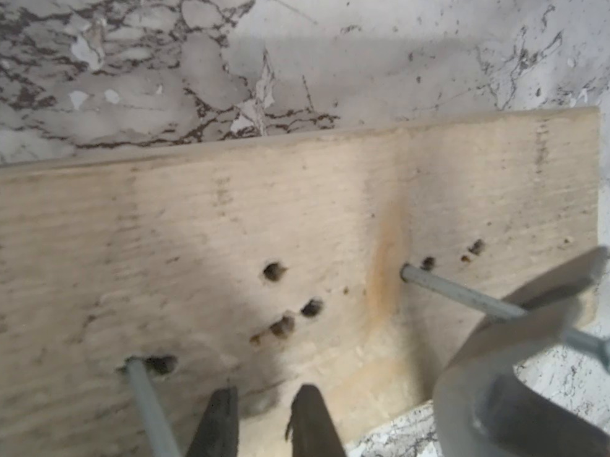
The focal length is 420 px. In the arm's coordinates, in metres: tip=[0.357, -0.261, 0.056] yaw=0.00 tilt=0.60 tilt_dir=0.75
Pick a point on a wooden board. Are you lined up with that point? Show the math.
Wooden board: pixel (120, 252)
Spot straight below the gripper: (252, 398)
Error right in the picture ≈ -0.028 m
Error up in the picture ≈ 0.036 m
Picture right, in the arm's axes = (cos(yaw), sin(yaw)) = (cos(0.00), sin(0.00)) = (1.000, 0.000)
Picture up, in the arm's axes = (-sin(yaw), cos(yaw)) = (0.000, 1.000)
Move = error right × picture right + error up × picture up = -0.028 × (1.000, 0.000) + 0.036 × (0.000, 1.000) = (-0.028, 0.036) m
Target = tip + move = (0.357, -0.261) + (-0.028, 0.036) = (0.329, -0.225) m
Length of the move = √((-0.028)² + 0.036²) = 0.046 m
Lined up (within 0.02 m)? 0.046 ≥ 0.02, so no
